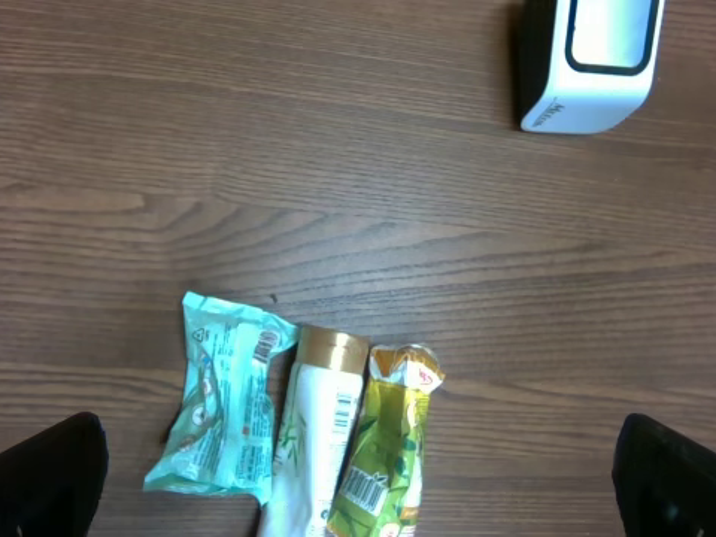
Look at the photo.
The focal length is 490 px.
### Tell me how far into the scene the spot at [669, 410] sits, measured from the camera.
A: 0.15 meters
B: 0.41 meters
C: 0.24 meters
B: 0.41 meters

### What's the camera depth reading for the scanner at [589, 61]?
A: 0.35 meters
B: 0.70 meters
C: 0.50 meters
A: 0.35 meters

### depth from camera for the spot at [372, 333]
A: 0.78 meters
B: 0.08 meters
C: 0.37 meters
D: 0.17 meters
C: 0.37 meters

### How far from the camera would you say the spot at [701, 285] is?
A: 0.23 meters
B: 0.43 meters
B: 0.43 meters

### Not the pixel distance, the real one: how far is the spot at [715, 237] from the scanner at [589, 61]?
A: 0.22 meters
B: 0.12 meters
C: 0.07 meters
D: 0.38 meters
A: 0.22 meters

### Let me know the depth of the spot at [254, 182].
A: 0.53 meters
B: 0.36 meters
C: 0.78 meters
B: 0.36 meters

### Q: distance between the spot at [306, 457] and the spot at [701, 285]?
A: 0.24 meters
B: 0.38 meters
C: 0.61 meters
B: 0.38 meters

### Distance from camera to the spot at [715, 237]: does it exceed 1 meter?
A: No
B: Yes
A: No

